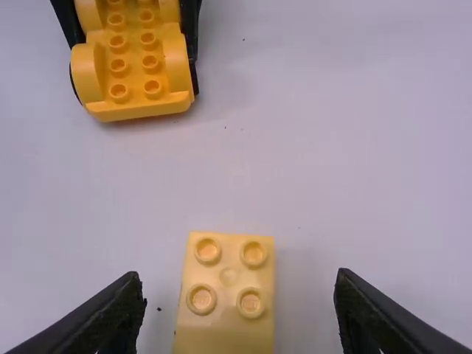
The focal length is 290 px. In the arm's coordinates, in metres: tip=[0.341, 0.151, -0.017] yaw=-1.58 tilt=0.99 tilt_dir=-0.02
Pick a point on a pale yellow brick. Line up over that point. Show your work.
Pale yellow brick: pixel (226, 294)
Spot straight below the gripper: (238, 288)
Gap right in the picture ~ -0.004 m
Gap up in the picture ~ -0.002 m
Picture right, in the arm's axes = (cos(yaw), sin(yaw)) = (cos(-1.58), sin(-1.58)) = (-0.009, -1.000)
Picture up, in the arm's axes = (-sin(yaw), cos(yaw)) = (1.000, -0.009)
Move = gap right * picture right + gap up * picture up = -0.004 * (-0.009, -1.000) + (-0.002) * (1.000, -0.009) = (-0.002, 0.004) m
Goal = tip + move = (0.341, 0.151) + (-0.002, 0.004) = (0.339, 0.155) m
Length of the move = sqrt((-0.002)**2 + 0.004**2) = 0.004 m
Lined up to begin with (within 0.02 m)? 0.004 < 0.02, so yes
